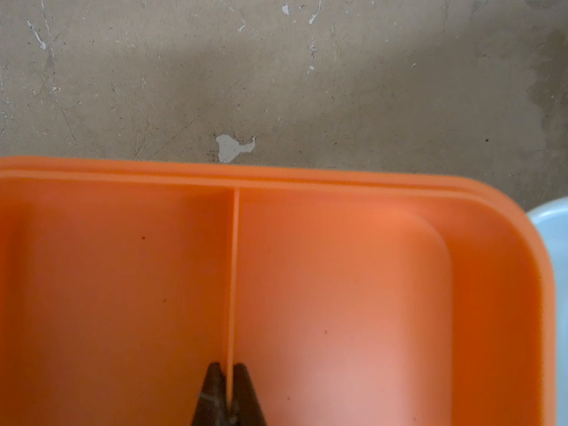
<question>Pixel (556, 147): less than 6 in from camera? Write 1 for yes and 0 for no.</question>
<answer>0</answer>
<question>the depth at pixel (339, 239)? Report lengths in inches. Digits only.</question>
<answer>4.3</answer>
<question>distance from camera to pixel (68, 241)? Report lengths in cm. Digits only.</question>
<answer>9.0</answer>
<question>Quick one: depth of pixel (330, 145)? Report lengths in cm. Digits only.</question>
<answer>24.6</answer>
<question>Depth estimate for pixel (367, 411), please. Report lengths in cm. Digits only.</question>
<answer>11.7</answer>
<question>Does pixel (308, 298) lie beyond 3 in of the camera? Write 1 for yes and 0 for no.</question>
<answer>1</answer>
